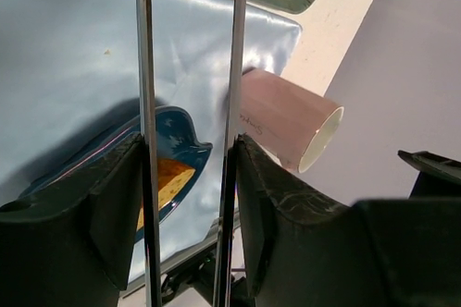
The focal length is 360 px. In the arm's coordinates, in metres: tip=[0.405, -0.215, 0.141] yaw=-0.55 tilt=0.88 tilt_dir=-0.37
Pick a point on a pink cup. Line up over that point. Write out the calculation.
Pink cup: at (291, 120)
Where the gripper would land: (37, 39)
Offset right in the picture ≈ 0.179 m
Offset up in the picture ≈ -0.149 m
Picture right, in the arm's axes = (cos(yaw), sin(yaw)) = (cos(-0.55), sin(-0.55)) = (0.853, -0.523)
Picture up, in the arm's axes = (-sin(yaw), cos(yaw)) = (0.523, 0.853)
Move = offset right × picture right + offset up × picture up = 0.179 × (0.853, -0.523) + (-0.149) × (0.523, 0.853) = (0.075, -0.221) m
New position = tip + move = (0.405, -0.215) + (0.075, -0.221) = (0.480, -0.436) m
Length of the move = √(0.075² + (-0.221)²) = 0.233 m
Lined up already (within 0.02 m)? 0.233 ≥ 0.02, so no
